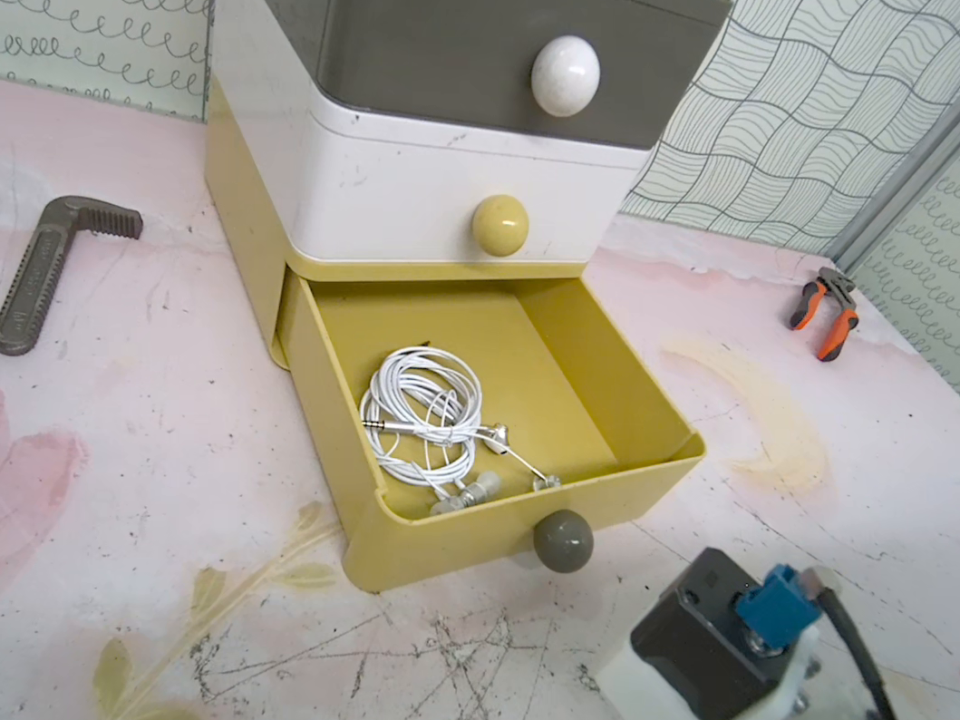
Is the white knob seen at column 564, row 71 narrow enough to fit between the fingers when they open to 0.01 m?
A. Yes B. No
Answer: B
Choose up or down. In the frame, which way is the white knob seen at column 564, row 71 from the grey knob seen at column 564, row 532?
A. up B. down
Answer: A
